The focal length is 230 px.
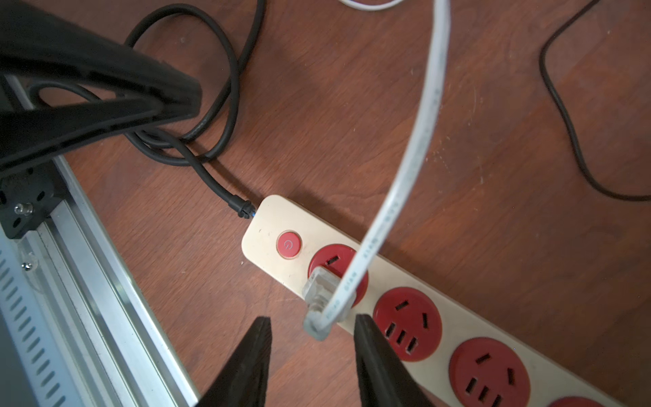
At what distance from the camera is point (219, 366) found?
0.171 meters

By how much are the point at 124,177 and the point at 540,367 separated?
313mm

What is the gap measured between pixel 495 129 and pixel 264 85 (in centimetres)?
17.2

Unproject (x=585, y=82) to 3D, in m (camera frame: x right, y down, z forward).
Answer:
(0.175, -0.071, 0.148)

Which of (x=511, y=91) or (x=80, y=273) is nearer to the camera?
(x=511, y=91)

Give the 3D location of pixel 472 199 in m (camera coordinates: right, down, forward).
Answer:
(0.105, 0.000, 0.151)

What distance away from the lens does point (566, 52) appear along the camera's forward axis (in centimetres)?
15.1

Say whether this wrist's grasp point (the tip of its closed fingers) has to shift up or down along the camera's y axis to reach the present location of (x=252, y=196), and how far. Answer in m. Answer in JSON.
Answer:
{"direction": "up", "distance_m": 0.053}

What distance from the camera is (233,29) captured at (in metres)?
0.201

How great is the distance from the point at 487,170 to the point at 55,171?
36.8 centimetres

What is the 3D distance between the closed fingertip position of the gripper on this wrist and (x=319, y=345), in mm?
77

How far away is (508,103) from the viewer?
15.4cm

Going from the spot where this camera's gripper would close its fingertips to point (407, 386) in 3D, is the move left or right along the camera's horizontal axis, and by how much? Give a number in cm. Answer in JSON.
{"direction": "right", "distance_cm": 2.3}

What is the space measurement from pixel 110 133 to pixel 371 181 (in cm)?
14.8

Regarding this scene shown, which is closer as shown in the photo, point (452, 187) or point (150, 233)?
point (452, 187)

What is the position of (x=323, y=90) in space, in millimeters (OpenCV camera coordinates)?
(6, -80, 179)

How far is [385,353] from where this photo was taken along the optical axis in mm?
71

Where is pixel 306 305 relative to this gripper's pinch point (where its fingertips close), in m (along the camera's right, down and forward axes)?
(-0.007, 0.020, 0.069)

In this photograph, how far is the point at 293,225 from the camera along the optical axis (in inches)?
5.62

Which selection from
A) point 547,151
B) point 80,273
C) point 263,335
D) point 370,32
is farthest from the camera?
point 80,273

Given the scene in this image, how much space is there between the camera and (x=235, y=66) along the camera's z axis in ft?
0.610

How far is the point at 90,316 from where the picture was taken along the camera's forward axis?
19.6 centimetres

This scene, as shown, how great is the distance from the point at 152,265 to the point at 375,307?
180mm

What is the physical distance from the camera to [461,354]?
11.9 centimetres

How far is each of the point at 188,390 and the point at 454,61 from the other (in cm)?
30.0

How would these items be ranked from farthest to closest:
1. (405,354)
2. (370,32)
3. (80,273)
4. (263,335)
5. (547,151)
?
(80,273) > (370,32) > (547,151) > (405,354) > (263,335)
